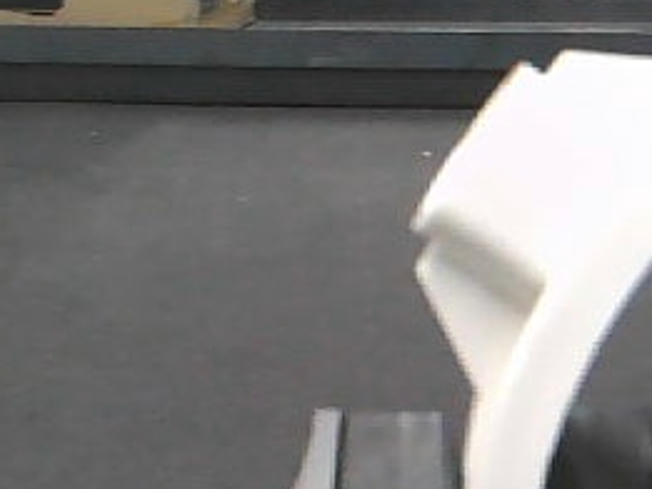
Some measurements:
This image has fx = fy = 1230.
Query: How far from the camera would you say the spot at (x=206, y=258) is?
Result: about 89.2 cm
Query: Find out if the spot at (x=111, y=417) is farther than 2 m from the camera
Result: no
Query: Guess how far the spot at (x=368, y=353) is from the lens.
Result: about 75.8 cm
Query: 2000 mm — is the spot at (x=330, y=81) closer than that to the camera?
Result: yes
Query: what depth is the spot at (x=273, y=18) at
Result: about 138.1 cm
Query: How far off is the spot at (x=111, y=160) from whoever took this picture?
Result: about 106.1 cm
